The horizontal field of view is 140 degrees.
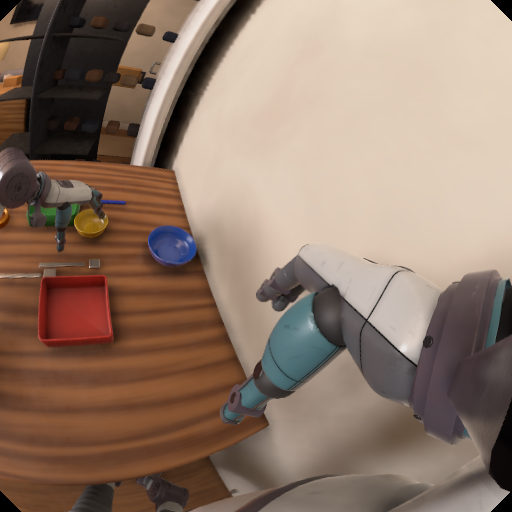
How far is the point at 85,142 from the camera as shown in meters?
1.001

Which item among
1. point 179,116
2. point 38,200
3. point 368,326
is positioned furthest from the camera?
point 179,116

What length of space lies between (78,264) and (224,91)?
2.119 feet

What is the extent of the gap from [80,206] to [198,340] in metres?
0.530

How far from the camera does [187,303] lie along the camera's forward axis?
490mm

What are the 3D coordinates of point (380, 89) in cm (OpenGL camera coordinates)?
(17.4, 23.3, -19.0)

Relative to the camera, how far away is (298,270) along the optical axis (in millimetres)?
141

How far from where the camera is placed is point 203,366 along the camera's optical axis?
0.406 metres

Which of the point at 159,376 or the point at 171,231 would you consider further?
the point at 171,231

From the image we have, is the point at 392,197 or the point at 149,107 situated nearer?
the point at 392,197

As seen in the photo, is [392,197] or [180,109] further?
[180,109]

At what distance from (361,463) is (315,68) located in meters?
0.705

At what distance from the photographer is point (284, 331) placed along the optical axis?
0.099m

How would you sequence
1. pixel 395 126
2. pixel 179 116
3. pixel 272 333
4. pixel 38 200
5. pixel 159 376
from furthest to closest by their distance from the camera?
pixel 179 116
pixel 159 376
pixel 38 200
pixel 395 126
pixel 272 333

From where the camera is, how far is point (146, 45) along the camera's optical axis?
1.486 meters

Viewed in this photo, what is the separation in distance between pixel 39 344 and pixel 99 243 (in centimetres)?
30.3

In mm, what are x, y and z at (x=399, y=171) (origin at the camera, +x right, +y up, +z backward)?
(172, 101, -195)

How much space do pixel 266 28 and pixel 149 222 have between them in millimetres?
712

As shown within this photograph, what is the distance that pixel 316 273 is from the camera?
0.379ft

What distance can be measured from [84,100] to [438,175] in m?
2.145

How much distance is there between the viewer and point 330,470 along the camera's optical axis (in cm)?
23.7

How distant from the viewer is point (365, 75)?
0.656ft

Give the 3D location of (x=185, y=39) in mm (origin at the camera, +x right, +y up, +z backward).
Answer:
(-293, 901, -497)
